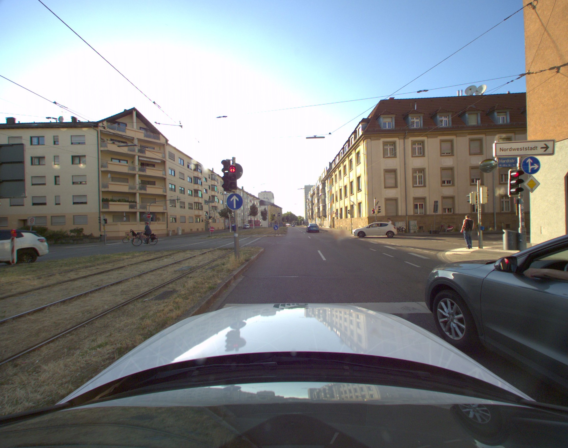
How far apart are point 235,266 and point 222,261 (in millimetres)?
1561

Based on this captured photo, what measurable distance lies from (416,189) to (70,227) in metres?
45.7

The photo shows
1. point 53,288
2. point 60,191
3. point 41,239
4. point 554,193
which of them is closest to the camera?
point 53,288

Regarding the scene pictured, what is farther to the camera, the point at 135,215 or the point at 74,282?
the point at 135,215

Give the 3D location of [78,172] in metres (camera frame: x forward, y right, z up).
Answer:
(29.60, -29.09, 6.88)

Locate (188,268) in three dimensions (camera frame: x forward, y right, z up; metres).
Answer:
(7.09, -3.33, -1.50)

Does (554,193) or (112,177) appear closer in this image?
(554,193)

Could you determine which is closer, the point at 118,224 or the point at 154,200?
the point at 118,224

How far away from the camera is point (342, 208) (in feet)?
120

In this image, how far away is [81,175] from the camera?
2964 cm

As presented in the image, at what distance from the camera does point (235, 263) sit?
7.05 m

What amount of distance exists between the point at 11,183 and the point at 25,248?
4358mm

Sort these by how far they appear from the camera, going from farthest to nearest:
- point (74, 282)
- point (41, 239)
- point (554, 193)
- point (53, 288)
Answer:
point (41, 239), point (554, 193), point (74, 282), point (53, 288)

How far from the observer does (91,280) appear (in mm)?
5967

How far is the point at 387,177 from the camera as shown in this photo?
25158 mm

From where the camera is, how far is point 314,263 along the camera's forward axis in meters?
7.95

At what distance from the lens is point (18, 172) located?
23.6 ft

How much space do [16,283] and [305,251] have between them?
32.3 feet

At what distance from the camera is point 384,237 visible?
759 inches

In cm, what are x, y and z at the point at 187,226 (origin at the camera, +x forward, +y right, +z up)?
(4275, -2012, -75)

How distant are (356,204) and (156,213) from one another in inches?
1238

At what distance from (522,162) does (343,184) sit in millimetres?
28724

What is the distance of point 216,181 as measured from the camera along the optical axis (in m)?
59.9
